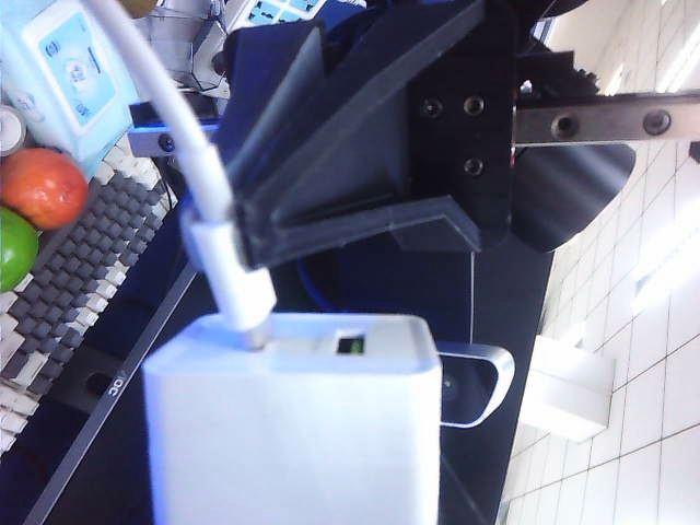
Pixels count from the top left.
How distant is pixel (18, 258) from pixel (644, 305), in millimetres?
2459 millimetres
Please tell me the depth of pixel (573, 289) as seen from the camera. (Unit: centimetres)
301.9 centimetres
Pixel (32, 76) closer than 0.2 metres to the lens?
nope
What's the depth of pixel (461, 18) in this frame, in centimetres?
10.7 centimetres
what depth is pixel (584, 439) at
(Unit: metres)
2.381 metres
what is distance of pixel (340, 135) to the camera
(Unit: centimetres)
9.4 centimetres
